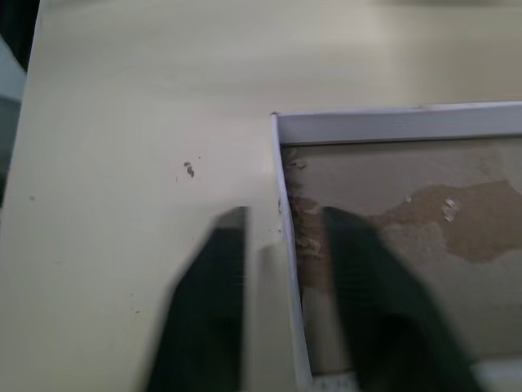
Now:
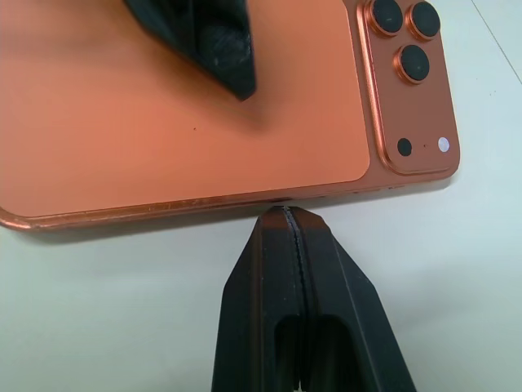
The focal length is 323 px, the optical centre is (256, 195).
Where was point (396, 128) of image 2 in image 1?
out of view
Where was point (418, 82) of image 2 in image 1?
out of view
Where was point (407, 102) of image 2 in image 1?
out of view
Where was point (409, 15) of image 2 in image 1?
out of view
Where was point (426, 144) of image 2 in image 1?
out of view
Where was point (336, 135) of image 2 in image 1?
out of view
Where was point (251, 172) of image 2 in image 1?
out of view
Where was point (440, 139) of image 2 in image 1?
out of view
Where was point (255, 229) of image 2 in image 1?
on the gripper
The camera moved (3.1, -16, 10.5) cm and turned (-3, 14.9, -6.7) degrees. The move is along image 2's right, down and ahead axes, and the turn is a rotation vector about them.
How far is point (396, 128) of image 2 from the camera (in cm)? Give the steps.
Same point in image 1: out of view, so can't triangulate
Depth by eye ~ 11.7 cm
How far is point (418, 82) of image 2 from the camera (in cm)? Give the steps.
Same point in image 1: out of view, so can't triangulate
Depth by eye ~ 12.1 cm
